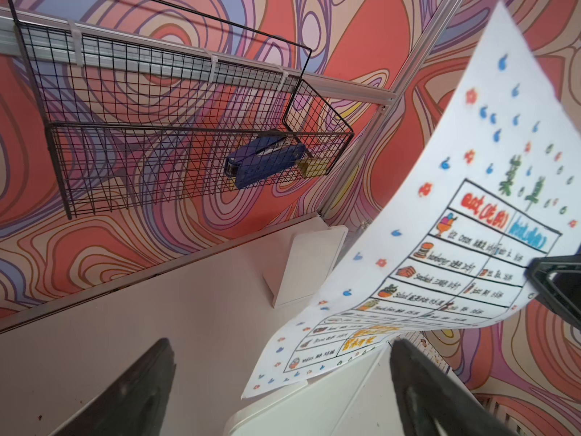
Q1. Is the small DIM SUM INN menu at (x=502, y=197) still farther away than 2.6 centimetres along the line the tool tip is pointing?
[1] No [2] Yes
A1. 2

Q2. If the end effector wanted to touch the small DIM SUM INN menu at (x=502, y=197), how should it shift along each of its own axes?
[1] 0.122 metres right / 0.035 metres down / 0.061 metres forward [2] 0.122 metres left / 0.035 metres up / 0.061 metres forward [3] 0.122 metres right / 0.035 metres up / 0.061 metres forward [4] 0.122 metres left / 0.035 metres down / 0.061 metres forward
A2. 3

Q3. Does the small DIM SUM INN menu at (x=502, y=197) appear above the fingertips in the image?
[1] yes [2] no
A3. 1

